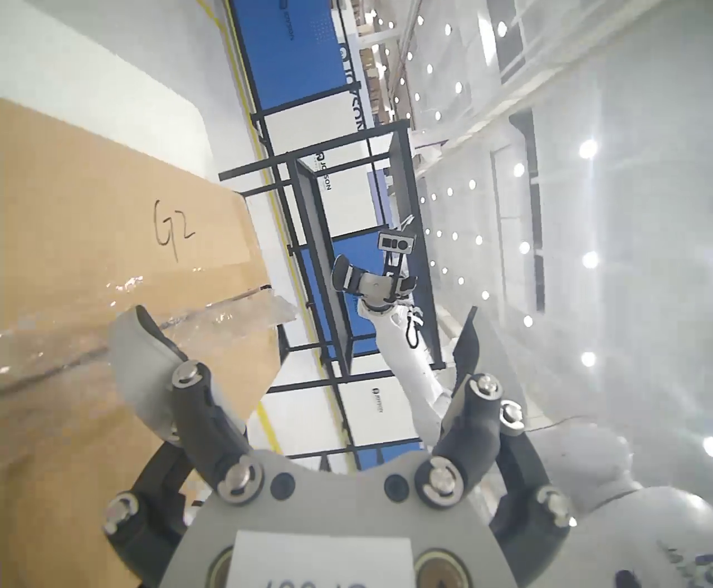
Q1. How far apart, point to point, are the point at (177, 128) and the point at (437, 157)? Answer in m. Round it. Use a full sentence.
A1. The distance separating the point at (177, 128) and the point at (437, 157) is roughly 5.7 m.

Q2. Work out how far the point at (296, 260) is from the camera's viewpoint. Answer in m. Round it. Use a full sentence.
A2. In camera coordinates, the point at (296, 260) has a depth of 3.3 m.

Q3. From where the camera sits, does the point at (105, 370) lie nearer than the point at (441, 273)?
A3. yes

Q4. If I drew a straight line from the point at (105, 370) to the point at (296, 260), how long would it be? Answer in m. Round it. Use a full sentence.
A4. The real-world distance between the point at (105, 370) and the point at (296, 260) is approximately 3.2 m.

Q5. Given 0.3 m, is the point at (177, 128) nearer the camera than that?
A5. no

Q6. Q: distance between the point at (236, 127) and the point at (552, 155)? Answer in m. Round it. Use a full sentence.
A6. Measured point to point, the point at (236, 127) and the point at (552, 155) are 4.5 m apart.

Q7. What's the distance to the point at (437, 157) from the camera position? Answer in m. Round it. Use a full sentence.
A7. Measured from the camera, the point at (437, 157) is 5.1 m away.

